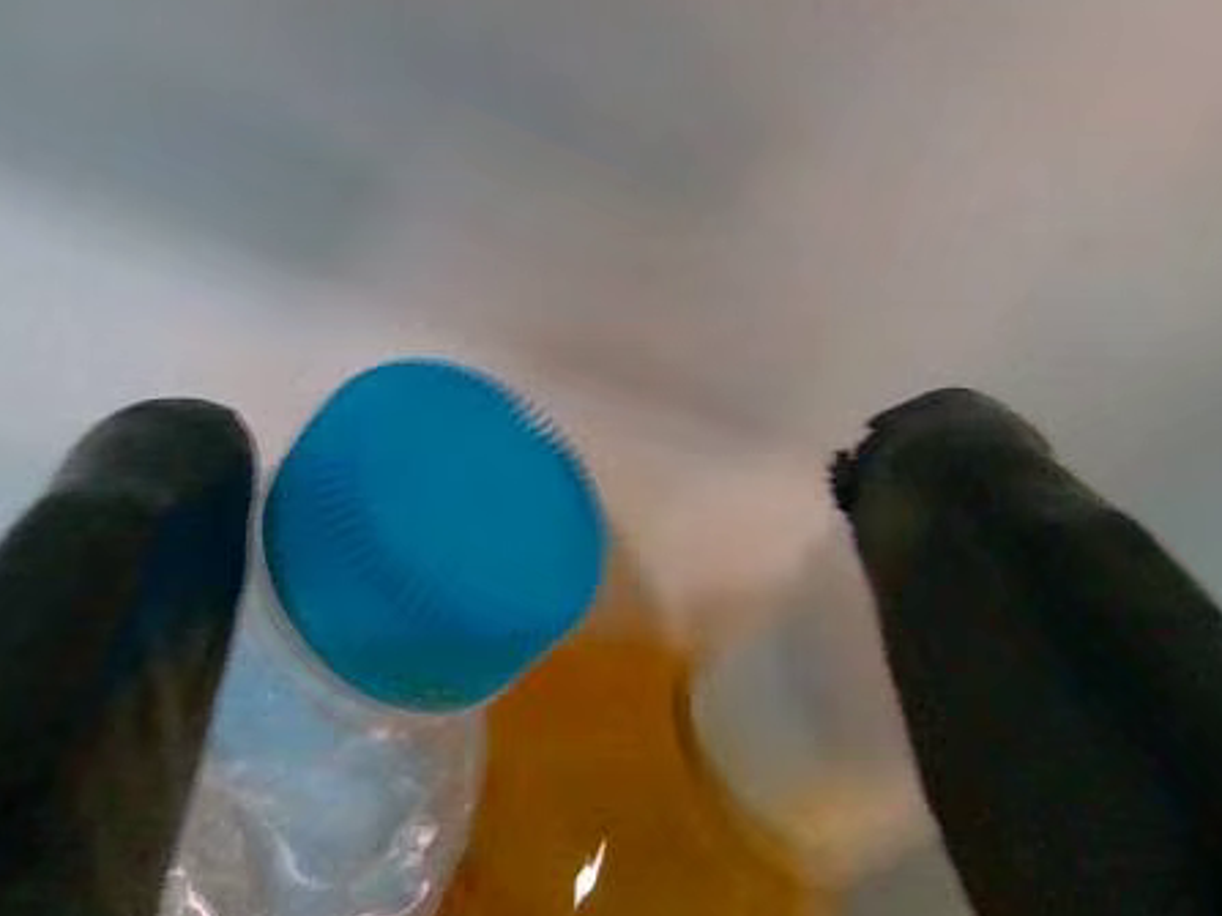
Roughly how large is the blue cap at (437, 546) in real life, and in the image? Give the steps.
Actual size: about 2.9 cm
Opposite edges: (317, 410), (538, 660)
Size in pixels = sqrt((538 - 317)^2 + (660 - 410)^2) = 334 px
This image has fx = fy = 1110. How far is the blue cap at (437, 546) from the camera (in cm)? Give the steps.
Distance = focal length * actual size / size in pixels = 1110 * 2.9 / 334 = 9.6 cm
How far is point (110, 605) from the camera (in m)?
0.068
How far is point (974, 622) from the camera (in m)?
0.078
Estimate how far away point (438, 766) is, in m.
0.112
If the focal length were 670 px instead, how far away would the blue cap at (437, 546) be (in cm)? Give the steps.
Distance = focal length * actual size / size in pixels = 670 * 2.9 / 334 = 5.8 cm
